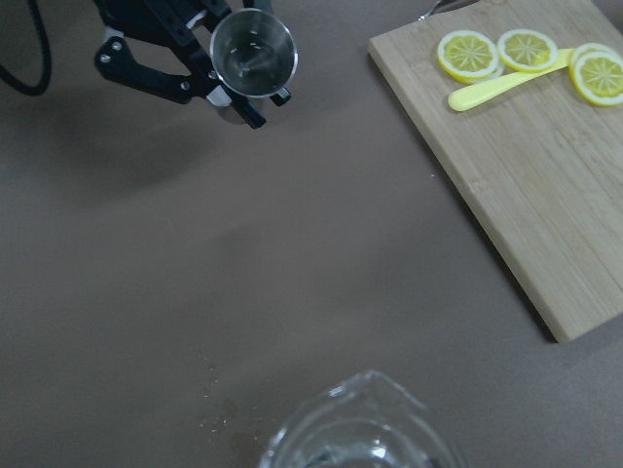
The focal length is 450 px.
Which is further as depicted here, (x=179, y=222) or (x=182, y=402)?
(x=179, y=222)

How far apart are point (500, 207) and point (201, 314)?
27.1cm

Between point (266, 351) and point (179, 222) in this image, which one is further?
point (179, 222)

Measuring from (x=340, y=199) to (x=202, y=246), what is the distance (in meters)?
0.13

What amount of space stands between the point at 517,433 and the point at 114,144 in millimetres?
426

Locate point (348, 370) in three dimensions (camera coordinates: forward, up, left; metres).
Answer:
(0.357, -0.110, -0.028)

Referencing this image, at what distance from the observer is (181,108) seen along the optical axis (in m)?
0.44

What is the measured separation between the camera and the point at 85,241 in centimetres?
39.3

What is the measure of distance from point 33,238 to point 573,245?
0.46m

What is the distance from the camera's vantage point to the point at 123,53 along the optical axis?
27.2 centimetres

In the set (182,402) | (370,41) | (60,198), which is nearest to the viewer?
(182,402)

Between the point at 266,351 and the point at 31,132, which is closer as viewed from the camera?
the point at 266,351

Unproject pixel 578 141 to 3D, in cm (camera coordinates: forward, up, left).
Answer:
(41.3, 8.3, -24.5)

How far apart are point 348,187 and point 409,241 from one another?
73 mm

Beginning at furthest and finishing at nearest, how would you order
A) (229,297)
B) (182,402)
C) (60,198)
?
(60,198) → (229,297) → (182,402)

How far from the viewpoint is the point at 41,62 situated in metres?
0.46

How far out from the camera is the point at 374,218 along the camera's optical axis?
40.3 centimetres

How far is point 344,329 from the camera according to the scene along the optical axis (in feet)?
1.21

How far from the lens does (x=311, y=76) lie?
457 millimetres

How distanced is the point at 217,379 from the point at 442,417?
0.579 ft

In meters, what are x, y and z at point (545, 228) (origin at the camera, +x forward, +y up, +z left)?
(0.383, 0.003, -0.198)

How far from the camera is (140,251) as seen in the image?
15.36 inches

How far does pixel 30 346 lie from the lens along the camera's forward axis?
36.1 centimetres
